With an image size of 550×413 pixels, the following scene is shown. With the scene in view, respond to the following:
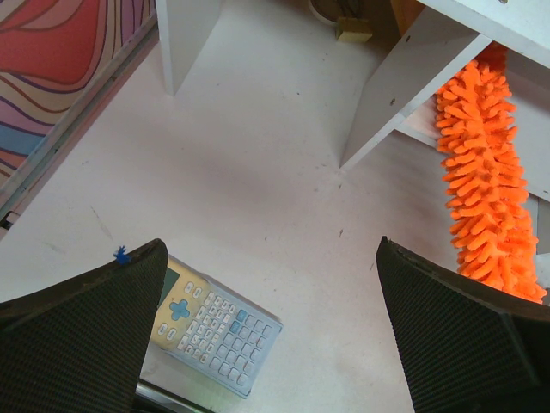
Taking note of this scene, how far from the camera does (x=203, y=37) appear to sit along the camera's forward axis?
1.456ft

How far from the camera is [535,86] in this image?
408 mm

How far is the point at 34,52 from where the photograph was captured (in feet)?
1.147

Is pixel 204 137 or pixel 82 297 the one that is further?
pixel 204 137

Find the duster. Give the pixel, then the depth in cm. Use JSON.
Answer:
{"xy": [485, 176], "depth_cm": 31.5}

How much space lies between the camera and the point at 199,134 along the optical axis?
1.375 ft

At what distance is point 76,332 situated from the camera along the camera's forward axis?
0.273 ft

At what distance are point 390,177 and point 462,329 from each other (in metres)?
0.410

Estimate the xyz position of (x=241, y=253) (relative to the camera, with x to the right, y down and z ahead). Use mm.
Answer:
(-39, 54, 387)

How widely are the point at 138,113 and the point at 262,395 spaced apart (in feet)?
1.149

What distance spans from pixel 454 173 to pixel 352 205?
0.140m

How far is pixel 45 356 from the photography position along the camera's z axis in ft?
0.237

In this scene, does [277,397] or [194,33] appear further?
[194,33]

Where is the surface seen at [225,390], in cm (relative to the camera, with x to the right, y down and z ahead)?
(-5.0, 18.7, 34.1)

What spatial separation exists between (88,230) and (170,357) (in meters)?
0.159

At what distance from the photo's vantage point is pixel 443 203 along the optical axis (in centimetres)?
47.5

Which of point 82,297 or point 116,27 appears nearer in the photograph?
point 82,297

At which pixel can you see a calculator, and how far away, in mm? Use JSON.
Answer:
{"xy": [210, 323], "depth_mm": 343}

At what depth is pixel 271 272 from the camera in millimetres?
388
